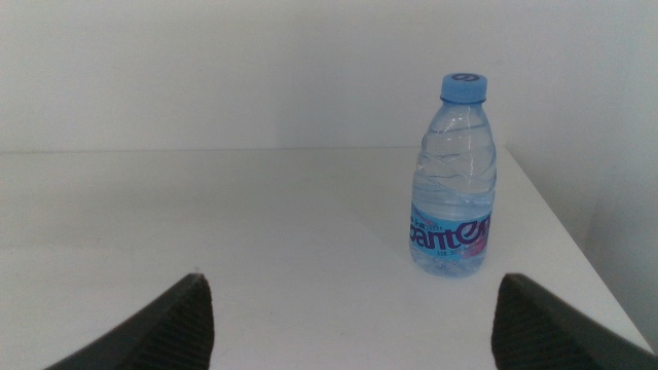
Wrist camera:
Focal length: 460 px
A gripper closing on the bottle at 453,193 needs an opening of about 63 millimeters.
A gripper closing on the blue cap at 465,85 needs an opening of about 31 millimeters.
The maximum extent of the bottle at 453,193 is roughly 166 millimeters.
